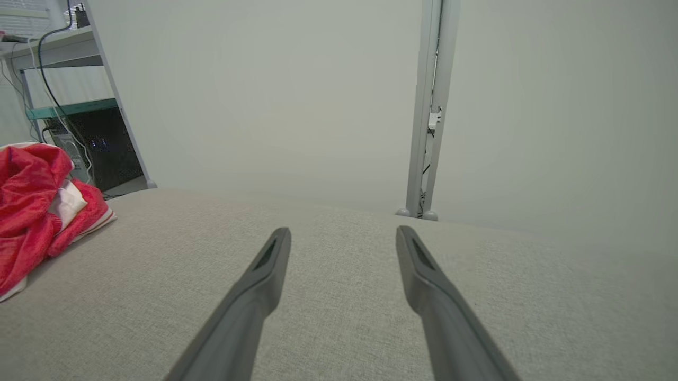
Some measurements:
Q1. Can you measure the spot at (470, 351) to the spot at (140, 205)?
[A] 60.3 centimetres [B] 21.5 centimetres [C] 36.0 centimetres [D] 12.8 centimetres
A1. [A]

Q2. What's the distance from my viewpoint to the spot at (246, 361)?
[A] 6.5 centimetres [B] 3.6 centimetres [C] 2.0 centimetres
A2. [A]

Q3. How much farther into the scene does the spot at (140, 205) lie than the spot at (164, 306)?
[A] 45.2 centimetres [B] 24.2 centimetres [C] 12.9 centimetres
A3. [B]

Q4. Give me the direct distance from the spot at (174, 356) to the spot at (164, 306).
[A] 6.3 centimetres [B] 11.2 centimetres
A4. [A]

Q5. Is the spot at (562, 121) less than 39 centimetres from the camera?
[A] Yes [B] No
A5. [B]

